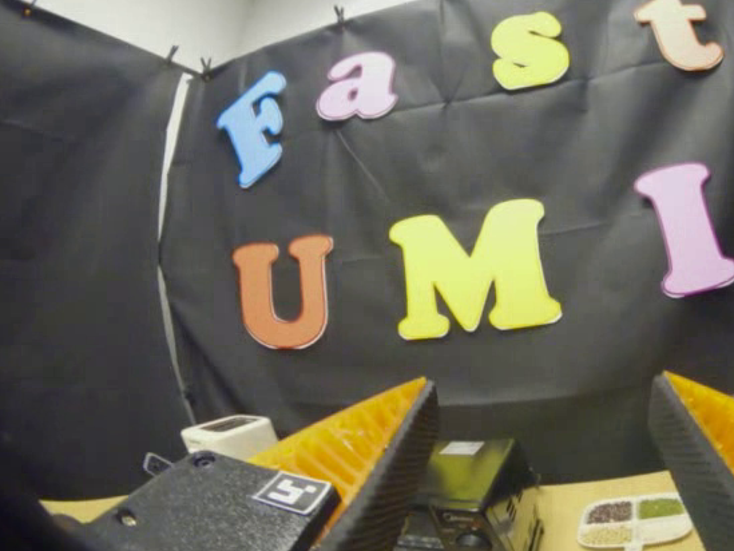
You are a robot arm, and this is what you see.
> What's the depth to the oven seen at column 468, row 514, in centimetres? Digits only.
36.6
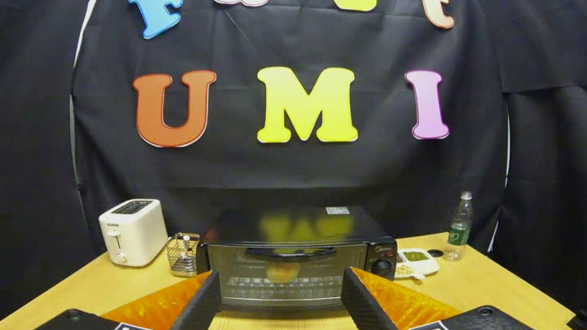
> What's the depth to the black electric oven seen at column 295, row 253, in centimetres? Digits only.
36.8
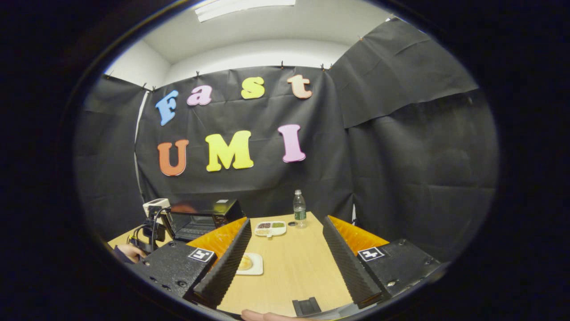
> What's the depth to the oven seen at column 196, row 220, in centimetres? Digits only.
60.0
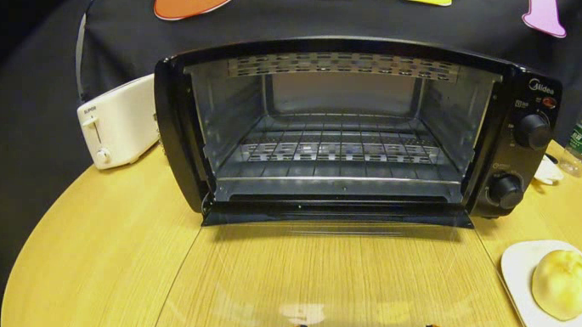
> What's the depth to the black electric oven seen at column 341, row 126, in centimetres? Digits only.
38.1
